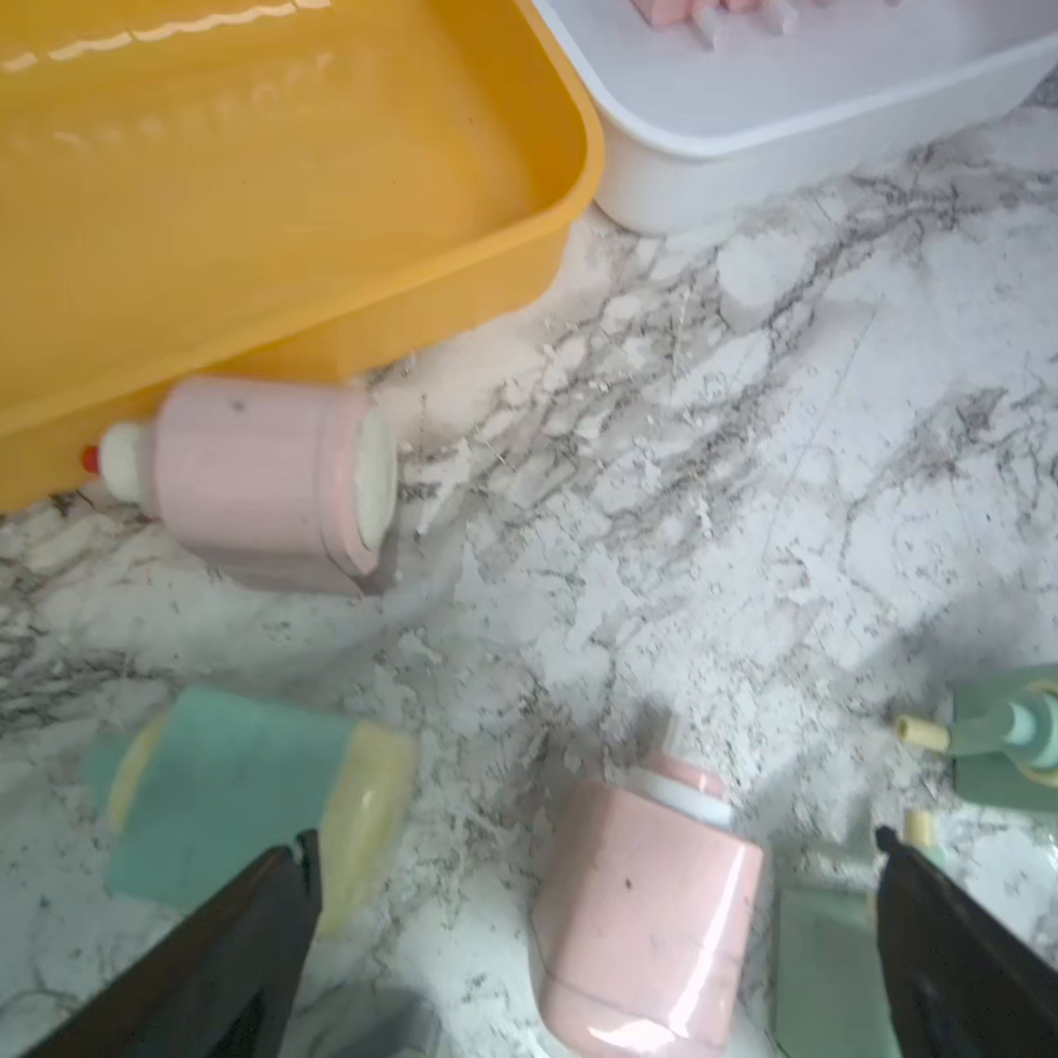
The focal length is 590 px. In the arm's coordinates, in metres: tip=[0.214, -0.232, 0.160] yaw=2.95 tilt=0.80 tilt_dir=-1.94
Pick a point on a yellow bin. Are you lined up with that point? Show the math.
Yellow bin: pixel (47, 204)
Spot straight below the gripper: (514, 796)
Error right in the image ≈ -0.223 m
Error up in the image ≈ 0.242 m
Image right, in the arm's axes = (cos(yaw), sin(yaw)) = (cos(2.95), sin(2.95)) = (-0.982, 0.190)
Image up, in the arm's axes = (-sin(yaw), cos(yaw)) = (-0.190, -0.982)
Move = error right × image right + error up × image up = -0.223 × (-0.982, 0.190) + 0.242 × (-0.190, -0.982) = (0.173, -0.280) m
Target = tip + move = (0.214, -0.232) + (0.173, -0.280) = (0.387, -0.512) m
Length of the move = √(0.173² + (-0.280)²) = 0.329 m
Lined up (within 0.02 m)? 0.329 ≥ 0.02, so no
